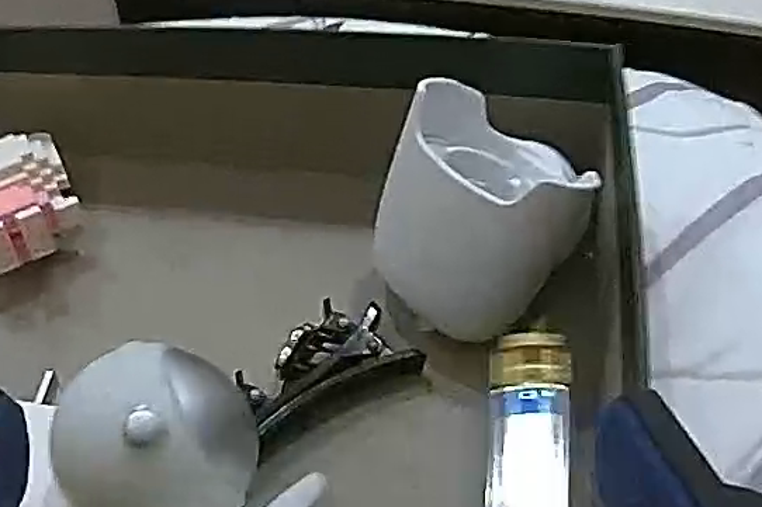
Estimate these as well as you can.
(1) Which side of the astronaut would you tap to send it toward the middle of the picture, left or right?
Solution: Left.
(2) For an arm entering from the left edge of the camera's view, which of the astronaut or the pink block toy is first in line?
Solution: The pink block toy.
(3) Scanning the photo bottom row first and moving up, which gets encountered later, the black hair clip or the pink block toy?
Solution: The pink block toy.
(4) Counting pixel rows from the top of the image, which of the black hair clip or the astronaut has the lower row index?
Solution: The black hair clip.
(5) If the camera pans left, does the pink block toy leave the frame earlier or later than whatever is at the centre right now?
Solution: Later.
